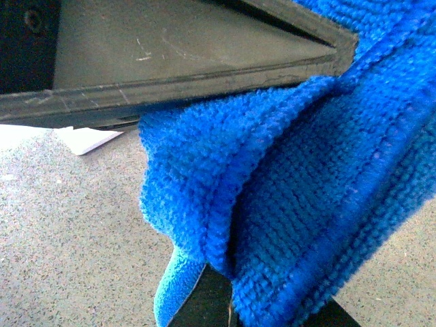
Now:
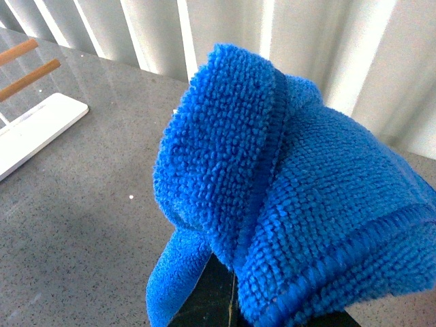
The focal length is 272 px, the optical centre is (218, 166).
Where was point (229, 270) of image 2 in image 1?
on the gripper
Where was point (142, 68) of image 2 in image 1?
hidden
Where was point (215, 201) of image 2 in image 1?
moved
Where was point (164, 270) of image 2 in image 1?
moved
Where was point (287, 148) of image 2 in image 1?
moved
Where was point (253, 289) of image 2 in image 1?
on the gripper
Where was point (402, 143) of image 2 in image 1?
out of view
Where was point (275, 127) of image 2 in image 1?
moved
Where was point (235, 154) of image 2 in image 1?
moved
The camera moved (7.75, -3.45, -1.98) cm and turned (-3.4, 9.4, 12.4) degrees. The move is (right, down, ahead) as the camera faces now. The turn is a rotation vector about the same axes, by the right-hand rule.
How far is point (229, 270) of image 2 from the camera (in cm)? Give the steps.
In image 1: it moves with the camera, so can't triangulate
Estimated depth ≈ 6.8 cm
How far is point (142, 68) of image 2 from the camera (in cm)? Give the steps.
In image 1: hidden, so can't triangulate
Estimated depth ≈ 67.8 cm
